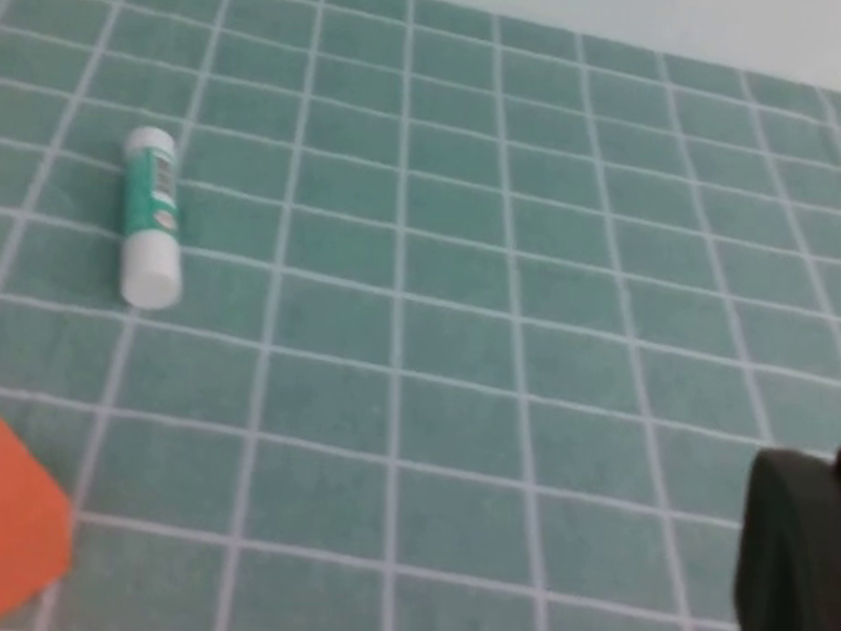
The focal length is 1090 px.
Before I do anything, I need to know how wide the glue stick at <151, 252> is. [mm] Don't use digits. -> Nineteen millimetres.
What's the distance to the glue stick at <151, 252> from the camera position in mm? Don't use digits. -> Three hundred ninety-nine millimetres.
